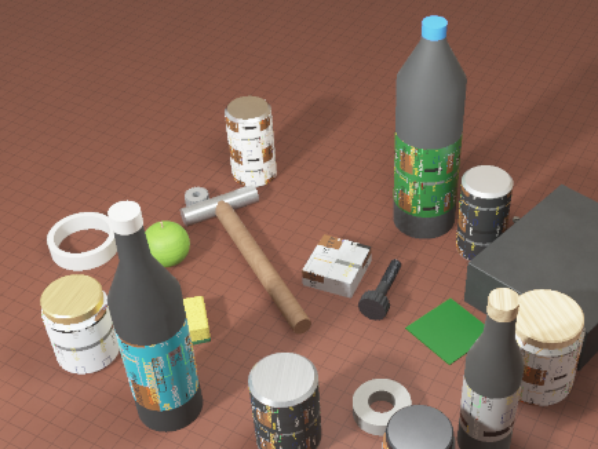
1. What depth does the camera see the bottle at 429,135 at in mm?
about 1173 mm
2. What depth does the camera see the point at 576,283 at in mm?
about 1114 mm
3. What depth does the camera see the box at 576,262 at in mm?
about 1141 mm
